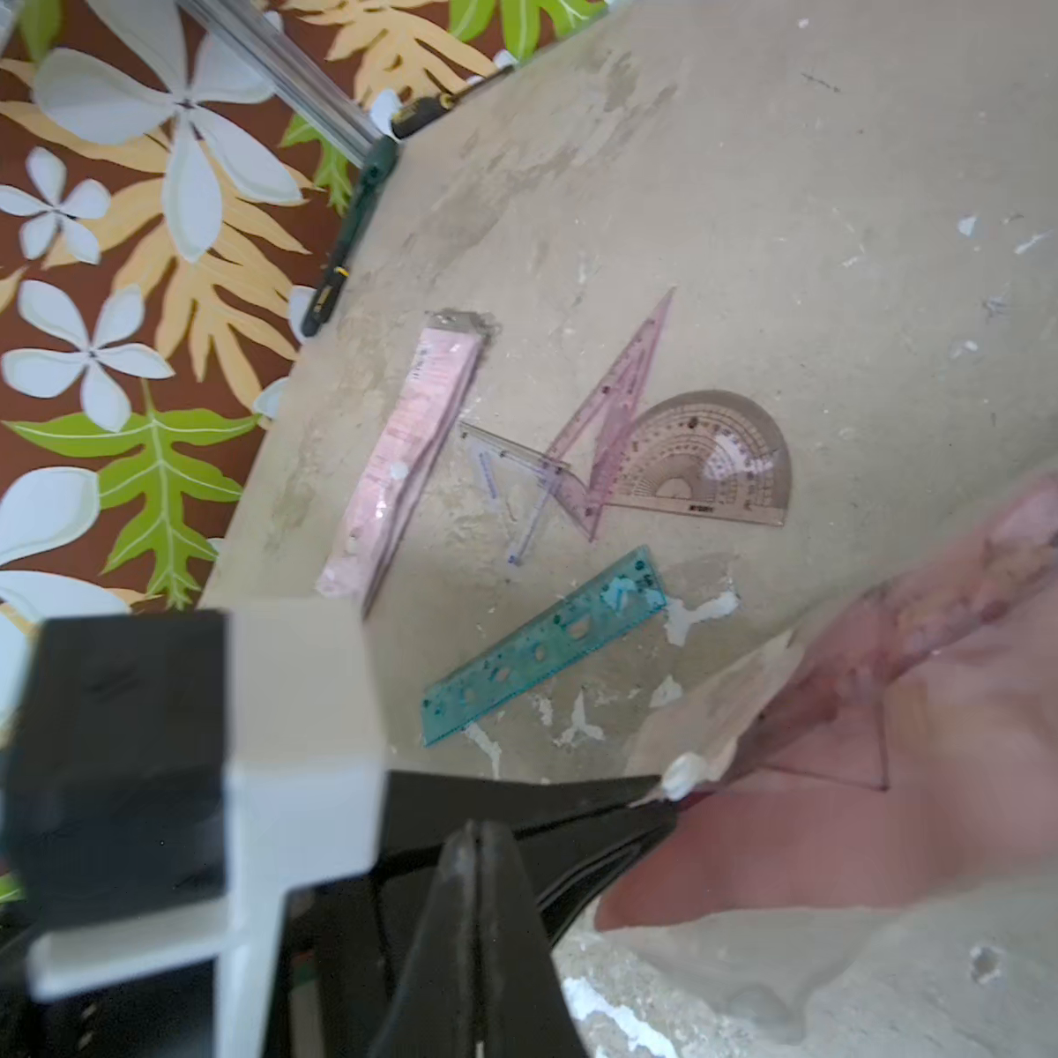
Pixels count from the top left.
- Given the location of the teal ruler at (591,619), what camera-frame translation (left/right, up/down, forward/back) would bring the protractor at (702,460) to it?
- Left: 1.8 inches; down: 2.7 inches; forward: 0.6 inches
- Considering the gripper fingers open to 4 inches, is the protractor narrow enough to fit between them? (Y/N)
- Y
